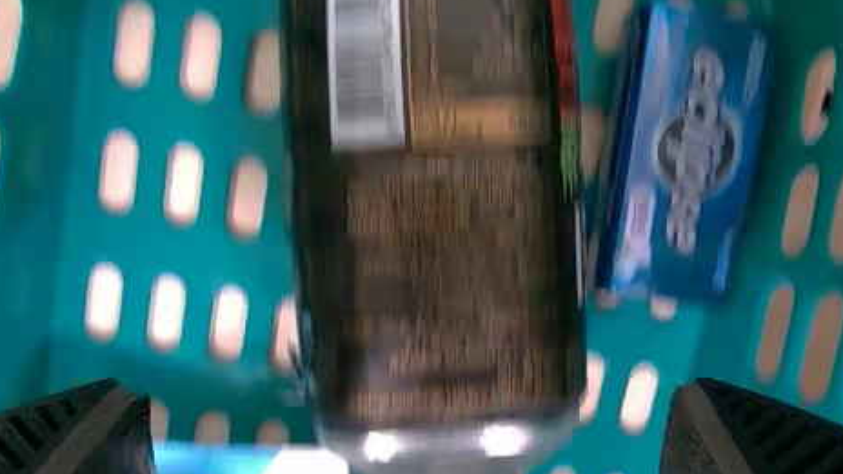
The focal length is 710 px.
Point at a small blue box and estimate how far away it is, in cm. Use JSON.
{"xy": [680, 153], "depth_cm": 18.6}
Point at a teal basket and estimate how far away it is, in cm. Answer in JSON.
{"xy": [59, 49], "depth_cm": 17.9}
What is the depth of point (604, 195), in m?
0.196
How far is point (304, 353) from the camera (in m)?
0.154
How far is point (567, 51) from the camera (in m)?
0.146
